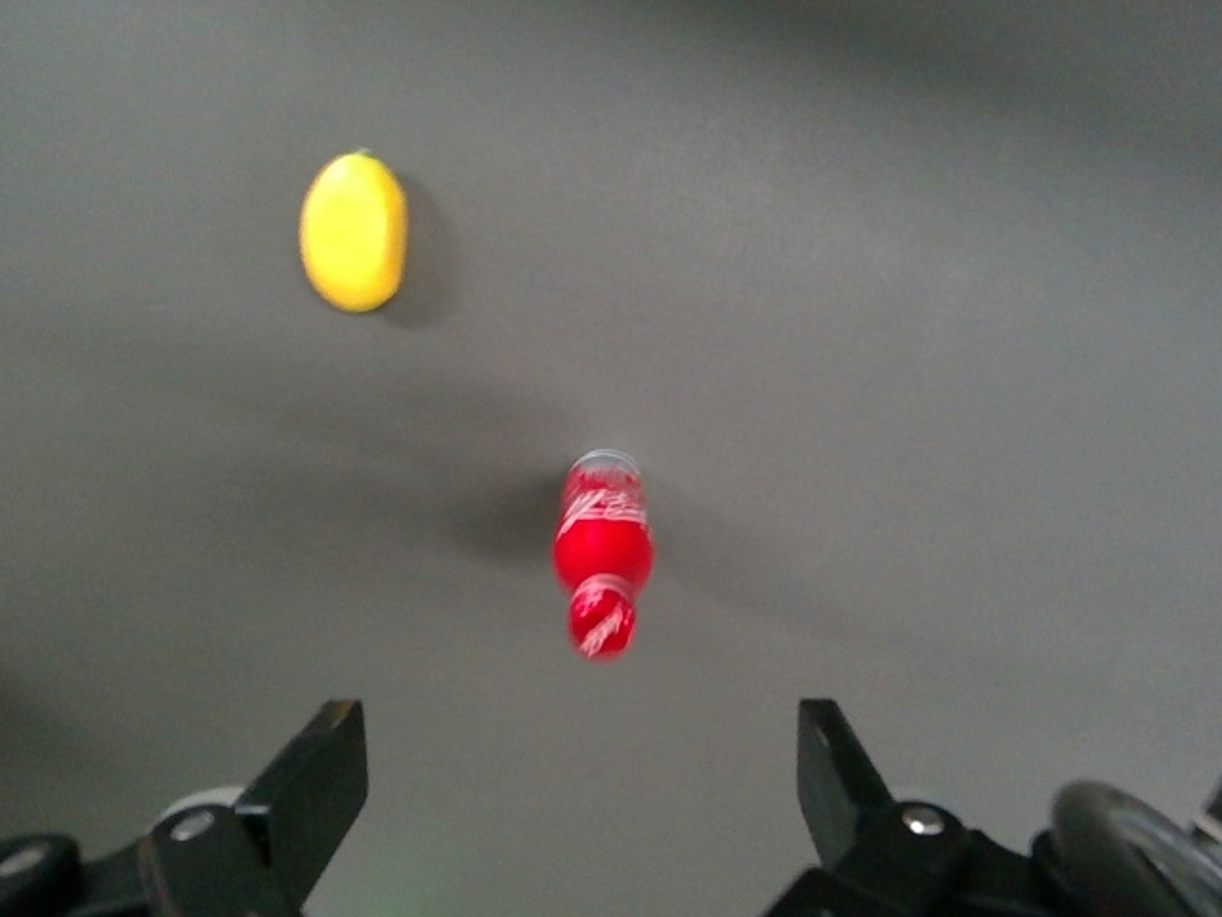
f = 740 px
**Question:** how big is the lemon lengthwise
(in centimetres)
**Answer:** approx. 8.1cm

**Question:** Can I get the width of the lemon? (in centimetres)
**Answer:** approx. 5.4cm

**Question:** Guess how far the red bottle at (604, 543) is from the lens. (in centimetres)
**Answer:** approx. 33.1cm

